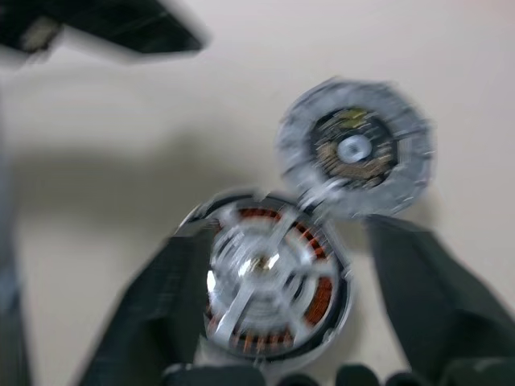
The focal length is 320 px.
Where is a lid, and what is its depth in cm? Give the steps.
Pixel: (355, 150)
Edges: (276, 143), (431, 156)
Size in the image = sqrt((431 - 276)**2 + (156 - 143)**2) = 156 px
True size ~ 9.2 cm
Depth = focal length * true size / size in the image = 320 * 9.2 / 156 = 18.9 cm
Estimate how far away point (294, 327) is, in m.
0.146
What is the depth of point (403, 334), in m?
0.076
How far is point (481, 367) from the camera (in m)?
0.053
